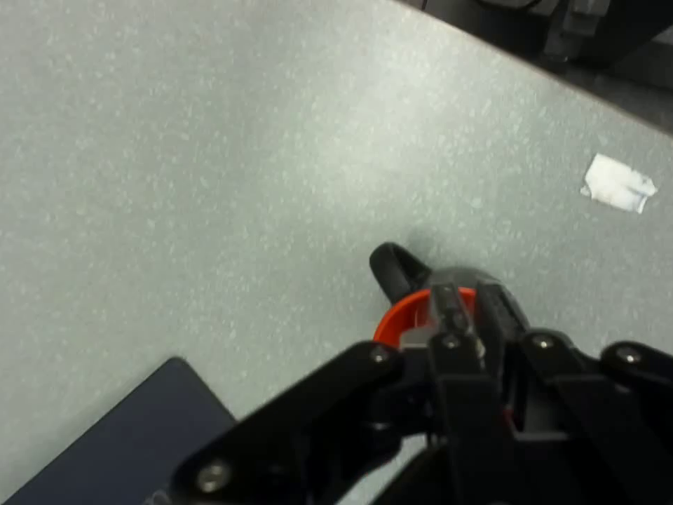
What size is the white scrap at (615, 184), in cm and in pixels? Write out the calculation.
True size: about 3.8 cm
Opposite edges: (587, 172), (647, 199)
Size in pixels = sqrt((647 - 587)^2 + (199 - 172)^2) = 66 px
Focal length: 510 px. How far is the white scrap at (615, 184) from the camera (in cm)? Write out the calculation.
Depth = focal length * true size / size in pixels = 510 * 3.8 / 66 = 29.4 cm
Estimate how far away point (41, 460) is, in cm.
47.9
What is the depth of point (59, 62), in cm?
39.0
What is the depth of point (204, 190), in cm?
38.4
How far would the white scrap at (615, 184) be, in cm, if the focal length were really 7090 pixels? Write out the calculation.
Depth = focal length * true size / size in pixels = 7090 * 3.8 / 66 = 408.2 cm
